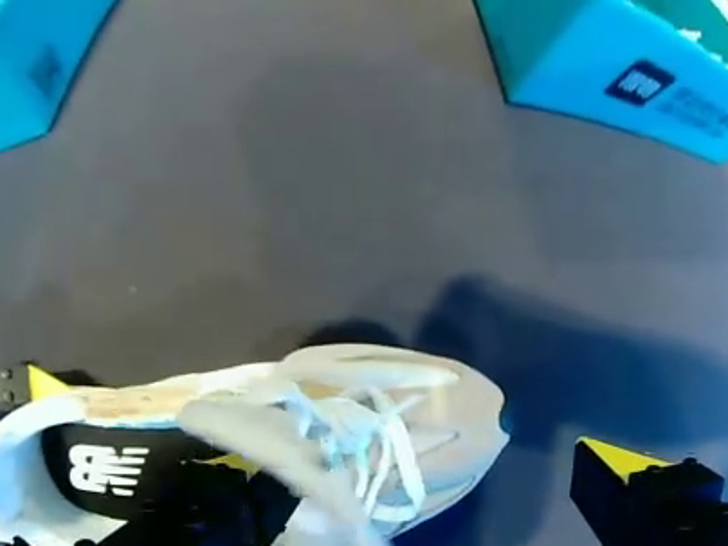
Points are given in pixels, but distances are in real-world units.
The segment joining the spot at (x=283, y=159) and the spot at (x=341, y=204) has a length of 53 millimetres.
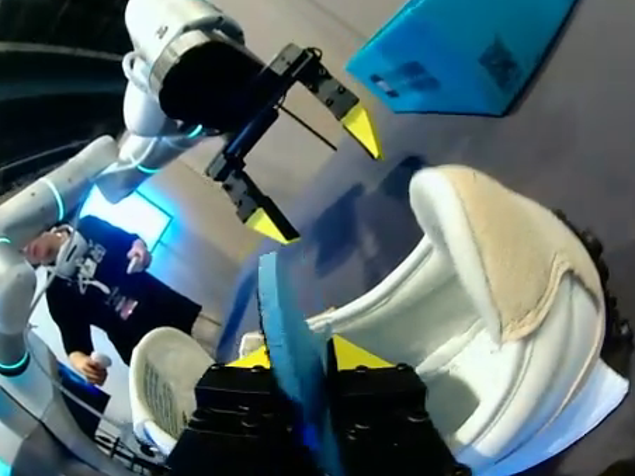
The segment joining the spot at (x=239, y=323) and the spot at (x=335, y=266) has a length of 308 millimetres.
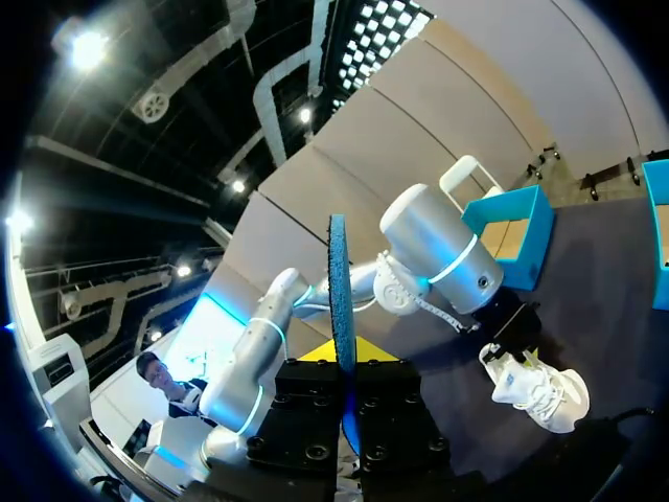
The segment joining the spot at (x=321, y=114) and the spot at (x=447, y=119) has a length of 4711 millimetres.
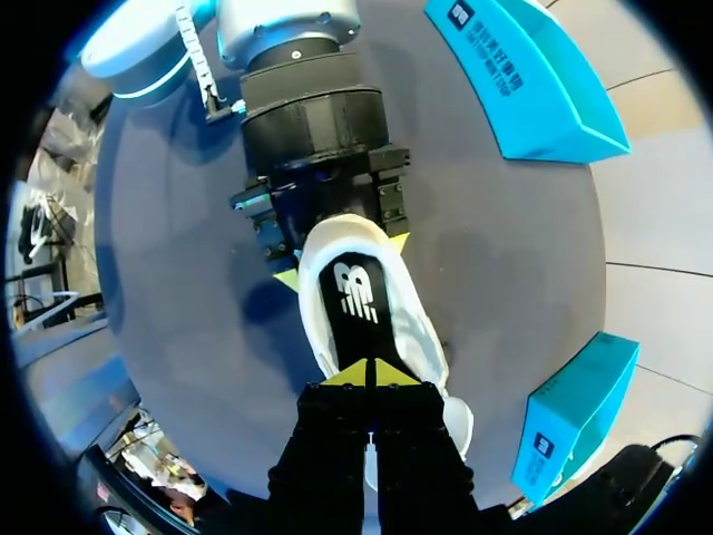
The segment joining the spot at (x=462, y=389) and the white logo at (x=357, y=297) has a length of 217 millimetres.
